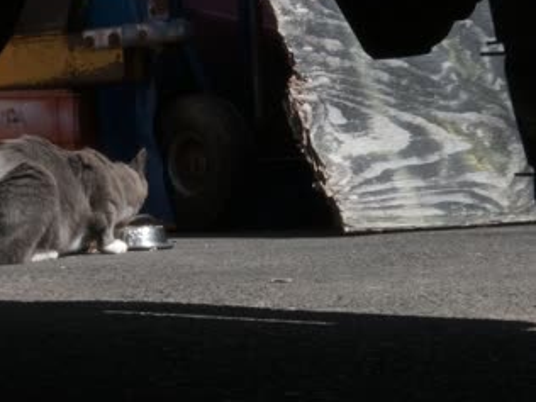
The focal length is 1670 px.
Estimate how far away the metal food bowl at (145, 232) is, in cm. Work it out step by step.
Endpoints: (118, 232), (166, 232)
Actual span ~ 24.8 cm
Span in pixels = 166 - 118 = 48 px
Depth = focal length * actual span / span in pixels = 1670 * 24.8 / 48 = 862.8 cm
